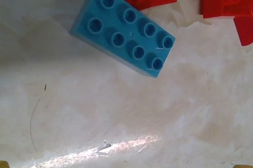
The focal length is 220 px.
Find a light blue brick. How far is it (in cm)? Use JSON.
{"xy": [123, 31], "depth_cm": 13.6}
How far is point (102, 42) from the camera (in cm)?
13.2
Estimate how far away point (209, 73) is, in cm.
19.7
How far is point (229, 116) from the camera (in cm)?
21.9
